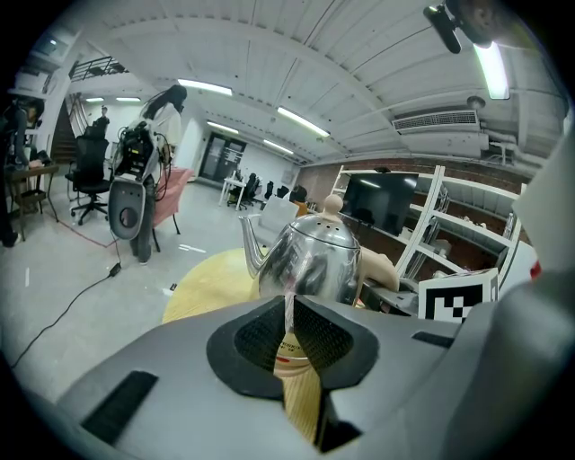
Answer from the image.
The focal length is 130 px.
As far as I can tell, pixel x=262, y=149 is 15 feet from the camera.
The photo places pixel x=314, y=110 at a depth of 8 feet.
The actual distance between pixel x=384, y=228 and pixel x=363, y=168 is close to 8 feet.
